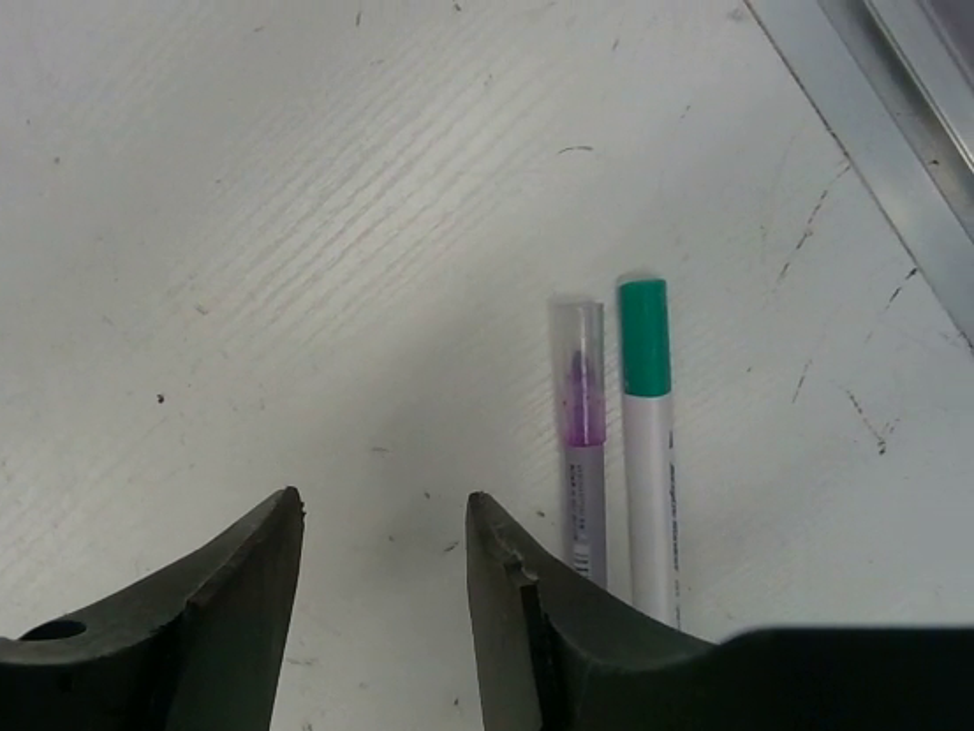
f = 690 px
**For this image, determine the depth of the green cap near (643, 335). A rough figure will do. Tell me briefly.**
18 centimetres.

**Would you say the green cap near (643, 335) is left or right of the gripper? Tell me briefly.**
Looks like right.

